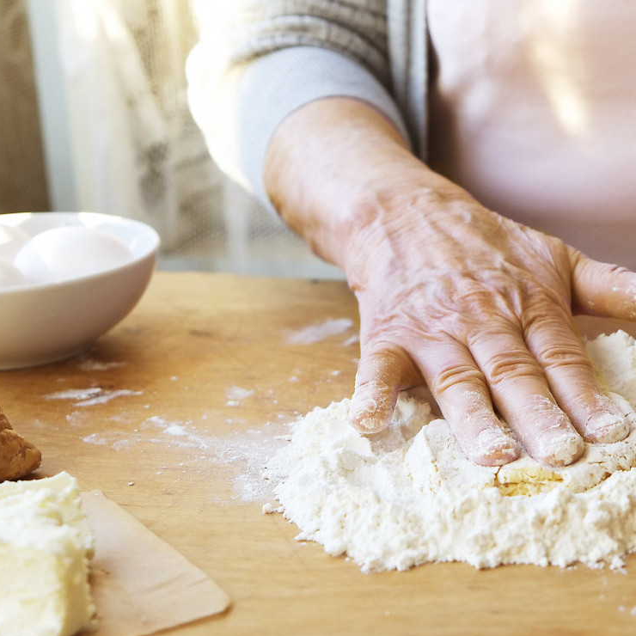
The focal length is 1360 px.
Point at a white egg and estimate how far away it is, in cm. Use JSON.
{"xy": [70, 254], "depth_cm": 68.6}
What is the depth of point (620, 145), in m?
0.796
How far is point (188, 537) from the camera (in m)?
0.539
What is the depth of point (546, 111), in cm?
80.2
